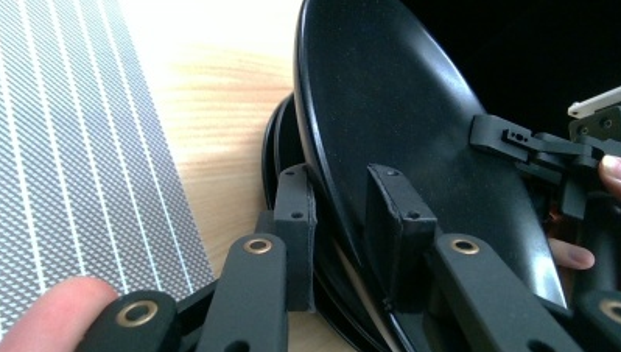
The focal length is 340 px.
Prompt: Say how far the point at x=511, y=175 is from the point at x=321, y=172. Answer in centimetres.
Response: I get 19.2cm.

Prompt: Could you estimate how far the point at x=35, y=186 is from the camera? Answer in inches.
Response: About 5.3in from the camera.

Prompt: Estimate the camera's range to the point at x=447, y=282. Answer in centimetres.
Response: Depth: 6.4cm.

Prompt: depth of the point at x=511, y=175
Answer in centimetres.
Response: Roughly 23.1cm from the viewpoint.

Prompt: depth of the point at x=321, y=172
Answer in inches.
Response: I'd estimate 3.7in.

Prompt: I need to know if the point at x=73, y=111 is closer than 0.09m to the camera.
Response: nope

